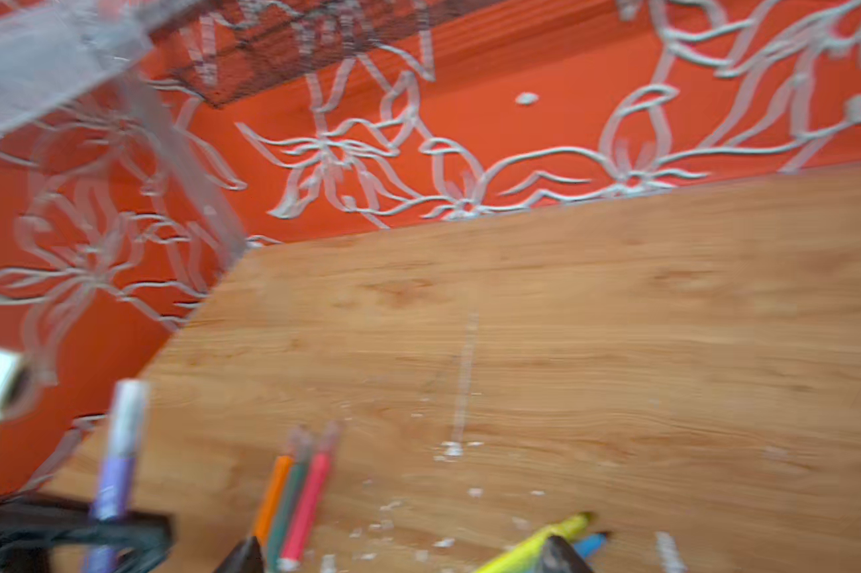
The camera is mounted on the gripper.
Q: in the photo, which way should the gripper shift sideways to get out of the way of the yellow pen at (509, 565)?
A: Left.
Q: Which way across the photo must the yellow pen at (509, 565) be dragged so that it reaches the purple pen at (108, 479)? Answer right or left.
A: Left.
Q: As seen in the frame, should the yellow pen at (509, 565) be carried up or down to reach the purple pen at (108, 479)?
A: Up.
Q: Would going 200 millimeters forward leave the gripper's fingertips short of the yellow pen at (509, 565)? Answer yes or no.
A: No.
